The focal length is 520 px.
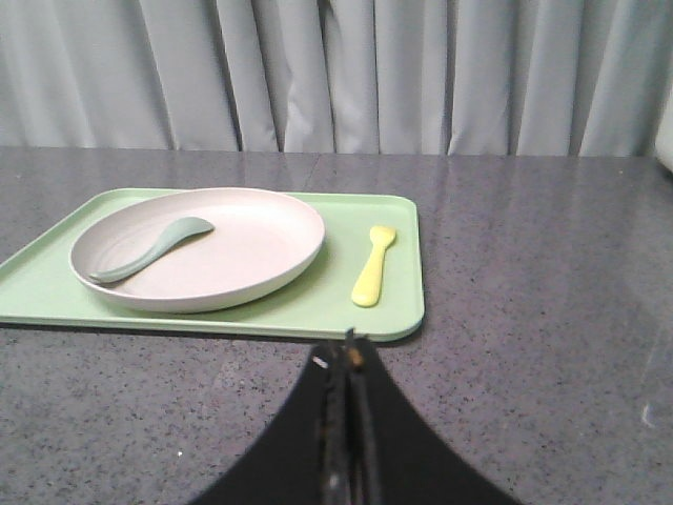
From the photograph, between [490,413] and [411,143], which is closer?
[490,413]

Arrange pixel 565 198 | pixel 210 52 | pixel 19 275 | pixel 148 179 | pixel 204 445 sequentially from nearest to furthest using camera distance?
pixel 204 445, pixel 19 275, pixel 565 198, pixel 148 179, pixel 210 52

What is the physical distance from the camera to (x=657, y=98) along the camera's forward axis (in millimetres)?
711

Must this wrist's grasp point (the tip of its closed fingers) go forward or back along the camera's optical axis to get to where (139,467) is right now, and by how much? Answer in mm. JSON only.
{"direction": "forward", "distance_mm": 173}

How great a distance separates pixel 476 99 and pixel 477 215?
24.0 centimetres

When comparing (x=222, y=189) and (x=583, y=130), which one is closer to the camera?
(x=222, y=189)

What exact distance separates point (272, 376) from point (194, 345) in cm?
7.1

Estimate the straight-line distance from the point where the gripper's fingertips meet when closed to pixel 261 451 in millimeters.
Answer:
45

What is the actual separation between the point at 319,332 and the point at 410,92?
491 millimetres

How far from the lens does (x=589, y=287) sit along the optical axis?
0.441 metres

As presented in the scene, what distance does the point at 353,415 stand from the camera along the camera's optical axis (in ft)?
0.282

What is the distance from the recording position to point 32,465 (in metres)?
0.292

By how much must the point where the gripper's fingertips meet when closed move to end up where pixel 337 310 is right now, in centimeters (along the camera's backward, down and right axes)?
(-29.9, 2.5, 0.0)

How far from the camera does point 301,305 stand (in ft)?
1.386

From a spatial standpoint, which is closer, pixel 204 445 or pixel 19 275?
pixel 204 445

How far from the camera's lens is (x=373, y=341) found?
0.382 metres

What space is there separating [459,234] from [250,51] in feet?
1.381

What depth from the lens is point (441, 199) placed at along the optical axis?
0.626 metres

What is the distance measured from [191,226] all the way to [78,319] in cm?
15.4

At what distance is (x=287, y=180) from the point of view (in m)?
0.693

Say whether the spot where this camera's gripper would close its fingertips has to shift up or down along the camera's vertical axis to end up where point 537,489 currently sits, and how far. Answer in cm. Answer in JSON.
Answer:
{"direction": "down", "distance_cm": 9.8}

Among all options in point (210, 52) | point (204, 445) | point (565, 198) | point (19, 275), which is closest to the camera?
point (204, 445)

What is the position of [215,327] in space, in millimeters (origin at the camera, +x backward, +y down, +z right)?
(-383, 64, -87)

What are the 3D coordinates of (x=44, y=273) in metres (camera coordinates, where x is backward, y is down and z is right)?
(-0.479, 0.030, -0.264)

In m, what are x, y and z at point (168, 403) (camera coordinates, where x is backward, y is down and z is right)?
(-0.333, 0.104, -0.105)

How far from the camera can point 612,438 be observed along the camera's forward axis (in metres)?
0.301
